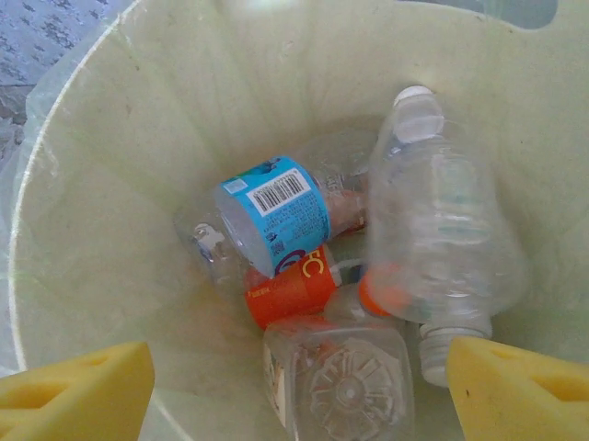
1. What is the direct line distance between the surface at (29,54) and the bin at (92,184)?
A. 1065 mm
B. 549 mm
B
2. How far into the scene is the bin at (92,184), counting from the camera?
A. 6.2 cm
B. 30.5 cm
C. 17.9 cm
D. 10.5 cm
C
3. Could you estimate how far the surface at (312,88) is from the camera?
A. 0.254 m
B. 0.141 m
A
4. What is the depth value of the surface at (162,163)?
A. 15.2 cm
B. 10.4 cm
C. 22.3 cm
C
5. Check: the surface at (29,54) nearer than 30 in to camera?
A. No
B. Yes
B
